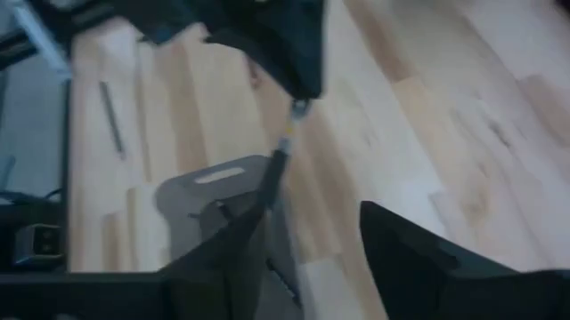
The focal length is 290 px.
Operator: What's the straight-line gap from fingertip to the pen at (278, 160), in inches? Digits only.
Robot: 2.8
